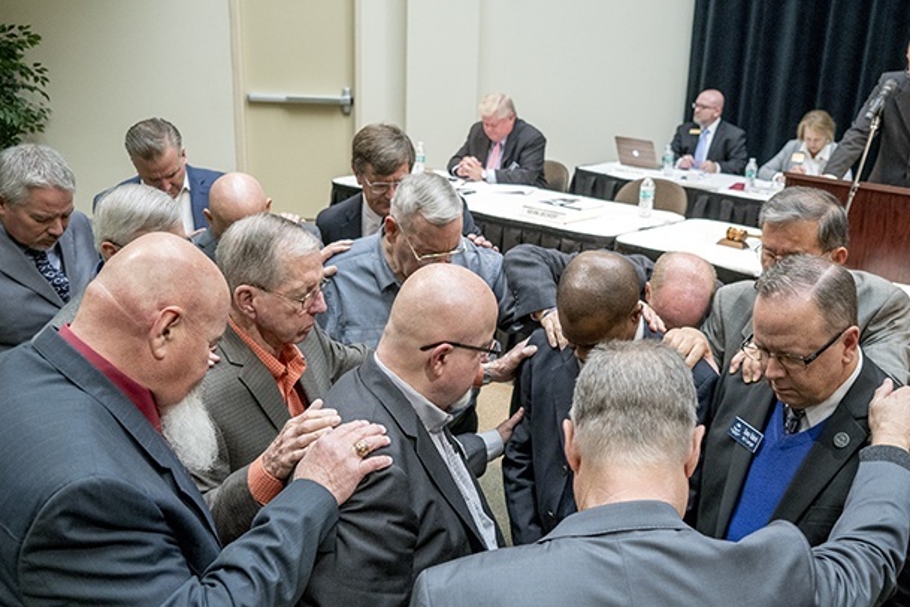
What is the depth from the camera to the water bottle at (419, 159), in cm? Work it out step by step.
Edge pixels: (421, 141), (418, 172)
Real span across the line of sight ~ 24.2 cm
Span in the image = sqrt((421 - 418)**2 + (172 - 141)**2) = 31 px
Focal length ~ 800 px
Distance from the camera = focal length * real span / span in the image = 800 * 24.2 / 31 = 624.5 cm
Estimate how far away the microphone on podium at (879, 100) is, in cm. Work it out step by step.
Edge pixels: (892, 78), (868, 121)
Real span across the line of sight ~ 22.4 cm
Span in the image = sqrt((892 - 868)**2 + (121 - 78)**2) = 49 px
Distance from the camera = focal length * real span / span in the image = 800 * 22.4 / 49 = 365.7 cm
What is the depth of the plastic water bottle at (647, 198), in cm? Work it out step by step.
Edge pixels: (648, 177), (644, 216)
Real span across the line of sight ~ 25.5 cm
Span in the image = sqrt((648 - 644)**2 + (216 - 177)**2) = 39 px
Distance from the camera = focal length * real span / span in the image = 800 * 25.5 / 39 = 523.1 cm
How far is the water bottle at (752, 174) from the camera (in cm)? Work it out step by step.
Edge pixels: (749, 158), (749, 190)
Real span across the line of sight ~ 27.4 cm
Span in the image = 190 - 158 = 32 px
Distance from the camera = focal length * real span / span in the image = 800 * 27.4 / 32 = 685.0 cm
